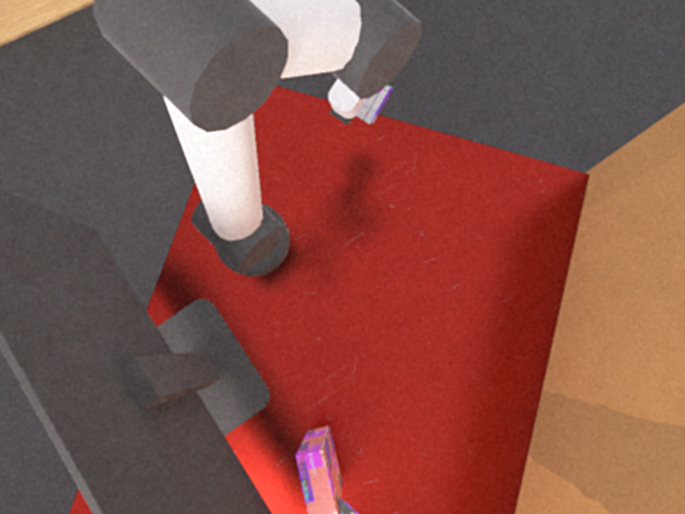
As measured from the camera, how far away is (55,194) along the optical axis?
166.7 cm

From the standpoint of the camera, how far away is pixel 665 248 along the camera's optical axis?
58.6 cm

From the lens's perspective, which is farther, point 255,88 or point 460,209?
point 460,209

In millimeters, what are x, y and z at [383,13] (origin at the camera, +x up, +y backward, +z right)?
(237, -464, 40)

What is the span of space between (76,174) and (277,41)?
157.5 centimetres

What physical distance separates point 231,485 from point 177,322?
30.1cm

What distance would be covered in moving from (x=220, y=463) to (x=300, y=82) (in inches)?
54.07

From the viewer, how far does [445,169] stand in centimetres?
89.7

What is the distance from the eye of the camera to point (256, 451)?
824 millimetres

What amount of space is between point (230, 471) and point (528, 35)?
172.8cm

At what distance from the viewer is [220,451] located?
71.0cm

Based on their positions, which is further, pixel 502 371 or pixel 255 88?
pixel 502 371

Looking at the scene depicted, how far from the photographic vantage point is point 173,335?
2.784 feet

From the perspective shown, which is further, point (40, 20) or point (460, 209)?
point (40, 20)

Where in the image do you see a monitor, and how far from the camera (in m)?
[103,401], 0.513 m

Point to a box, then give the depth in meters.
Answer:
(320,478), 0.649 meters

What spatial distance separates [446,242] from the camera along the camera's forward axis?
0.875 meters

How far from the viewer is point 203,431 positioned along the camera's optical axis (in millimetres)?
698

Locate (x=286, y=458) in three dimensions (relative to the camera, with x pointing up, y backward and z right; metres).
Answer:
(-0.336, -0.821, -0.093)
